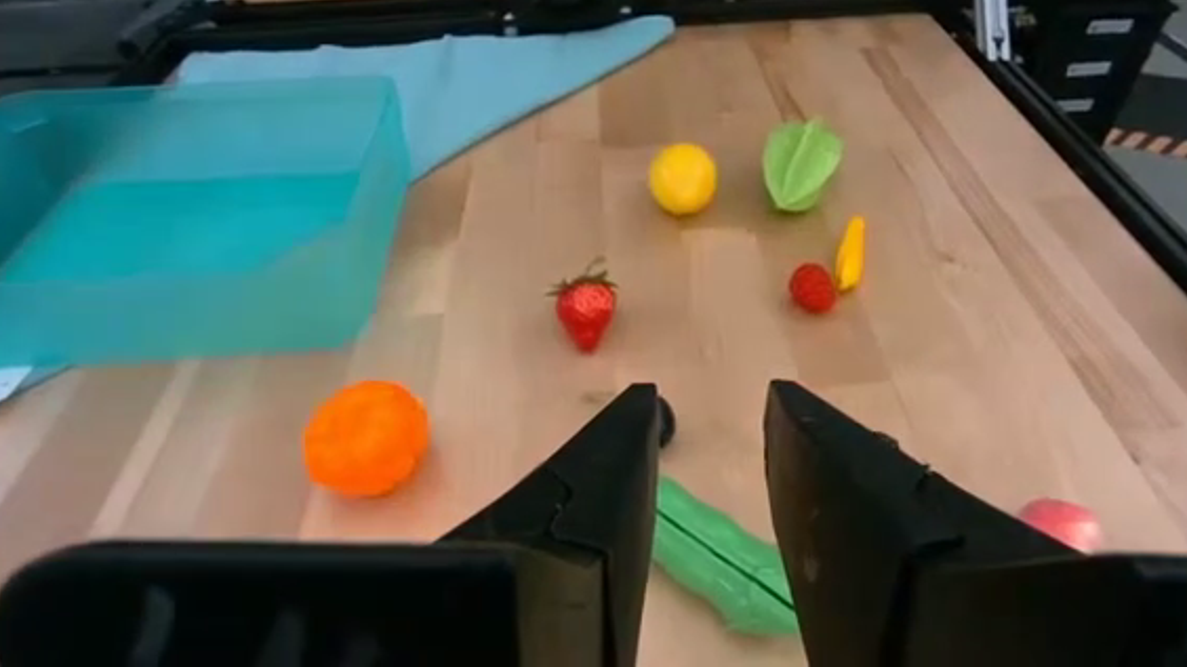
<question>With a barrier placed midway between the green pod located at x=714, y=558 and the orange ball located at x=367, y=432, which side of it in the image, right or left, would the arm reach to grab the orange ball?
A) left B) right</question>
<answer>A)</answer>
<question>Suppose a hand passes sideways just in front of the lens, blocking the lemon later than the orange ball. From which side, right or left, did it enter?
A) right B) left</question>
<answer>B)</answer>
